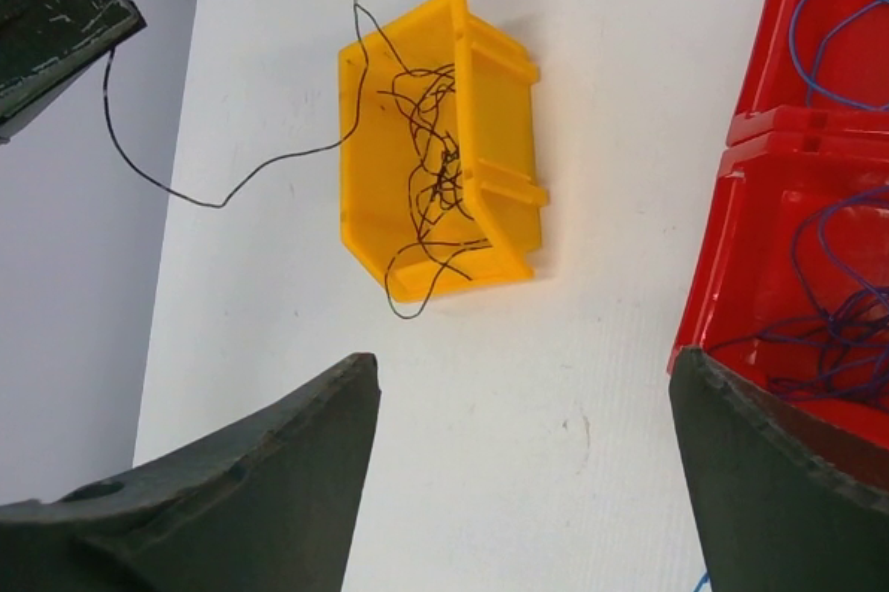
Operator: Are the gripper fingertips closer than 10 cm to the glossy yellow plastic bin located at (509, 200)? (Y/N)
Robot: N
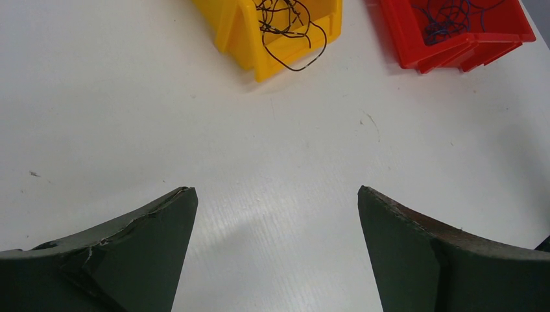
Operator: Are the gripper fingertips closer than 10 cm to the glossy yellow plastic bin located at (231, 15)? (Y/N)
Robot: N
